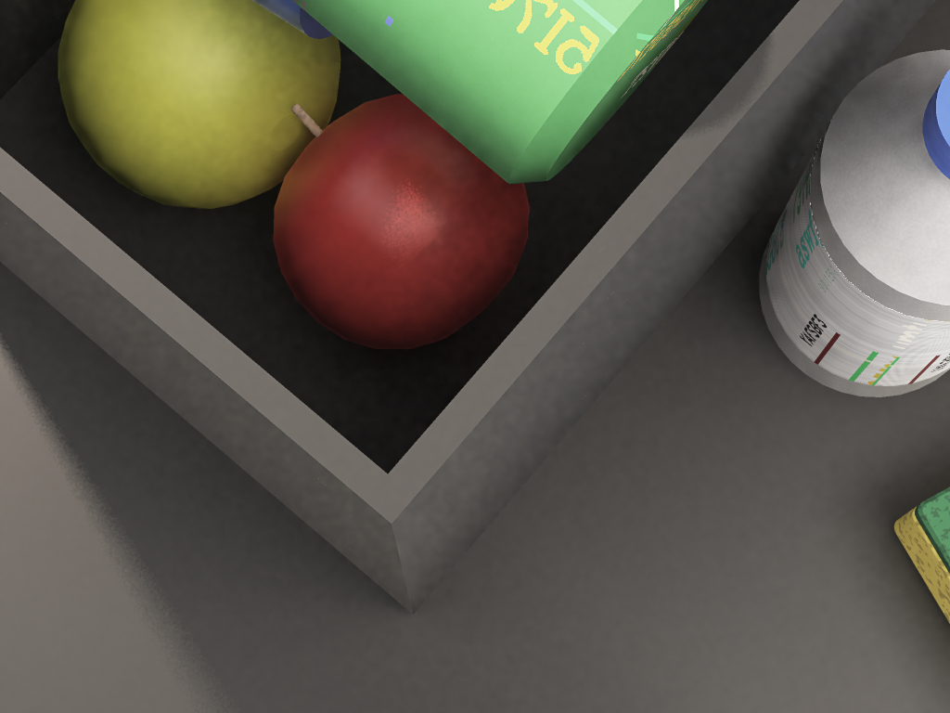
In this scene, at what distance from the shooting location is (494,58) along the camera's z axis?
409 millimetres

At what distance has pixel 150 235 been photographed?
57.7cm

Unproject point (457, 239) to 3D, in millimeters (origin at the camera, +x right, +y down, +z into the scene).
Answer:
(-4, -30, 504)

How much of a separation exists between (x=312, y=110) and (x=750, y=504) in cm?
16.6

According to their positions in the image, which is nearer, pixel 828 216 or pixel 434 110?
pixel 434 110

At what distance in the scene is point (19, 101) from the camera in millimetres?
586

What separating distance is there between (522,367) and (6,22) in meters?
0.234

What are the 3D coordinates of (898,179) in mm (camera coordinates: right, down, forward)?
(98, -41, 457)

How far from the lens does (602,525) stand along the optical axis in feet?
1.839

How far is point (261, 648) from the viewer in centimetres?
55.2

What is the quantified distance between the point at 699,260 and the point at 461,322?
69mm

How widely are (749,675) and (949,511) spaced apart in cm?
7.3

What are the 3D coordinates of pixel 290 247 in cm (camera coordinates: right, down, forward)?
(-4.8, -2.9, 51.6)

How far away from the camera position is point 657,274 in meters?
0.478

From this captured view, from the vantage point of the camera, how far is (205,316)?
57.1 centimetres

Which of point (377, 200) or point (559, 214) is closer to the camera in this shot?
point (377, 200)

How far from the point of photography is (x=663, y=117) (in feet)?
1.923

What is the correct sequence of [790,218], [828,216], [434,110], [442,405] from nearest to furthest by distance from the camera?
1. [434,110]
2. [828,216]
3. [790,218]
4. [442,405]

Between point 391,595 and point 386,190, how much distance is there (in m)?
0.121

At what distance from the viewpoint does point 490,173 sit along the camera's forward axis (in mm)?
511

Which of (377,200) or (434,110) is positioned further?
(377,200)

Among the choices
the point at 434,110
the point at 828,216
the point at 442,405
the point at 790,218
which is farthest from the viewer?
the point at 442,405

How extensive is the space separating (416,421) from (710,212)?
4.87 inches
